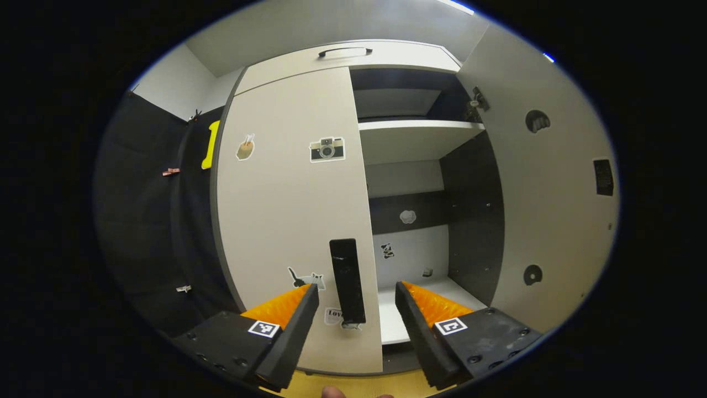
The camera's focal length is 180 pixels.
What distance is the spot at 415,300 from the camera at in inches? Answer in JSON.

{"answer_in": 4.1}

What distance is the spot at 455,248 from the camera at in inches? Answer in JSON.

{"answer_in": 18.8}

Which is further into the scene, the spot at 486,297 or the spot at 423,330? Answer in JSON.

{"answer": "spot at 486,297"}

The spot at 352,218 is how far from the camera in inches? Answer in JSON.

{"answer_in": 9.2}

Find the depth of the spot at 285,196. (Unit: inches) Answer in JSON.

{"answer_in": 9.4}

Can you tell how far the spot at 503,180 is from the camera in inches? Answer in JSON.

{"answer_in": 8.8}

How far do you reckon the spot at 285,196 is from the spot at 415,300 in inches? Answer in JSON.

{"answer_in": 8.5}

